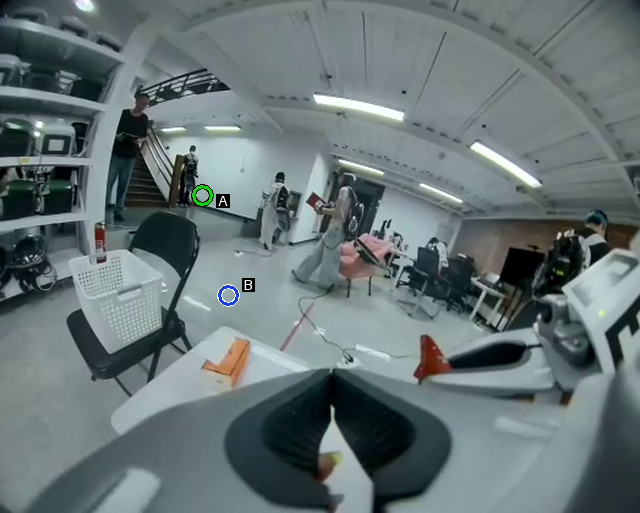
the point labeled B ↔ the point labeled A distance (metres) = 4.64
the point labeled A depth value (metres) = 4.82
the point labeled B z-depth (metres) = 1.61
